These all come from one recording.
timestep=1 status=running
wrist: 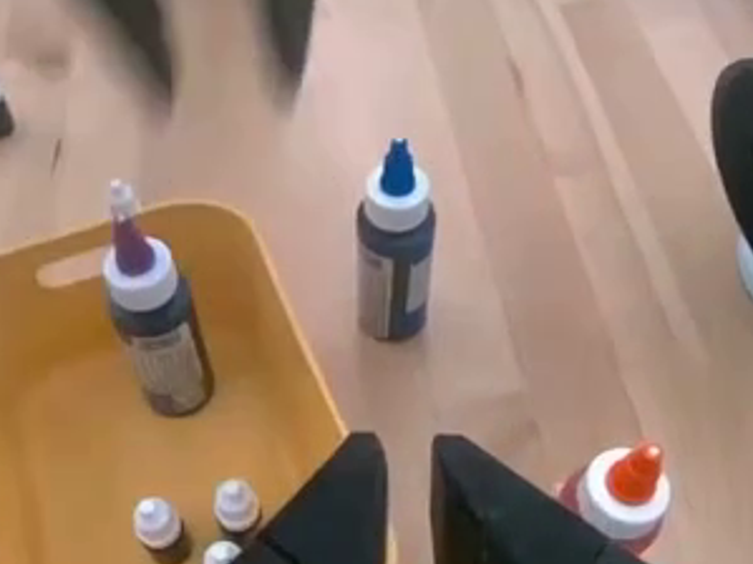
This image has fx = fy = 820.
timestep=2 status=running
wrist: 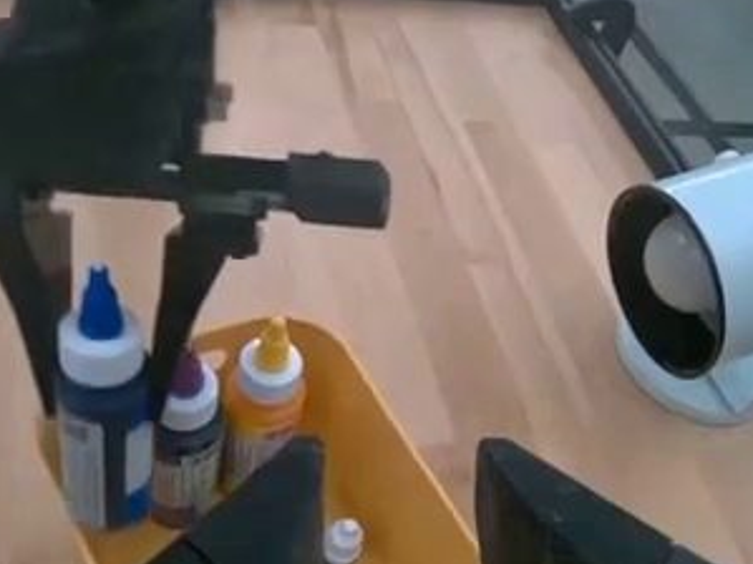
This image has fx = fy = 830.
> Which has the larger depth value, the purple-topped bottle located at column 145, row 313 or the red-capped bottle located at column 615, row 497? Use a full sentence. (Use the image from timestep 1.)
In terms of distance to the camera, between the purple-topped bottle located at column 145, row 313 and the red-capped bottle located at column 615, row 497 the larger belongs to the purple-topped bottle.
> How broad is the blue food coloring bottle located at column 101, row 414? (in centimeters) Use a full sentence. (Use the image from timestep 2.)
The true width of the blue food coloring bottle located at column 101, row 414 is 2.9 cm.
